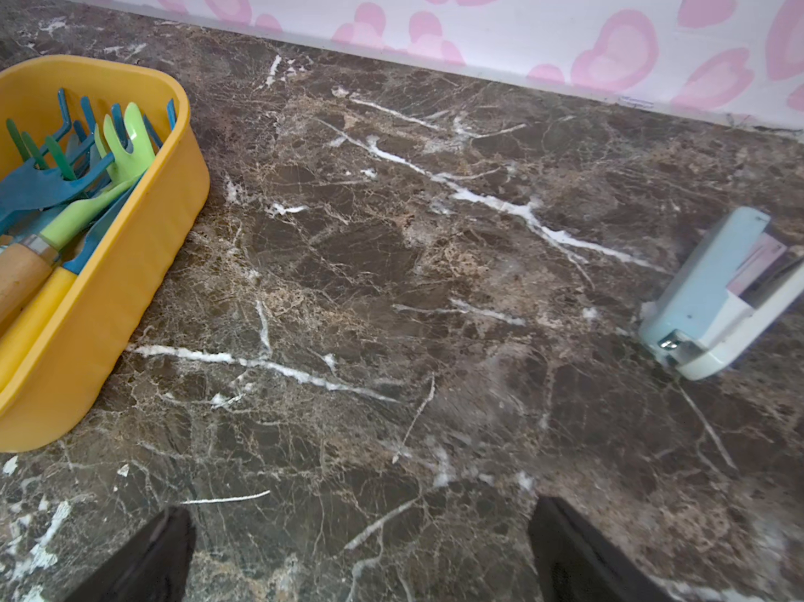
- Between the stapler and the image centre, which has the smaller pixel x-coordinate, the object or the centre?
- The centre
- Should the camera pan left to bring the stapler to the centre of the shot?
- No
